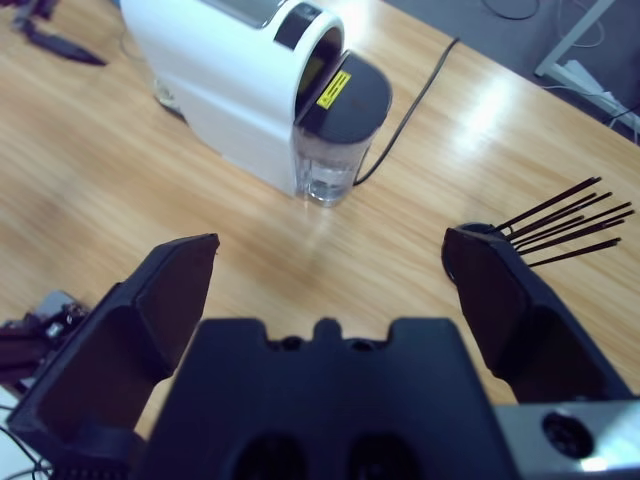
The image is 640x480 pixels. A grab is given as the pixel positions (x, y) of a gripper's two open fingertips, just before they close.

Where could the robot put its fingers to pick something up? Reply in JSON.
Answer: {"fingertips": [[591, 217], [600, 238]]}

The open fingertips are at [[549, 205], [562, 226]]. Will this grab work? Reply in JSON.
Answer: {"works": true}

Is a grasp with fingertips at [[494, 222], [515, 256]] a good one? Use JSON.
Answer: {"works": false, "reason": "misses"}

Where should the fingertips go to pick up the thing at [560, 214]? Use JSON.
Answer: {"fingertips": [[542, 208], [555, 229]]}

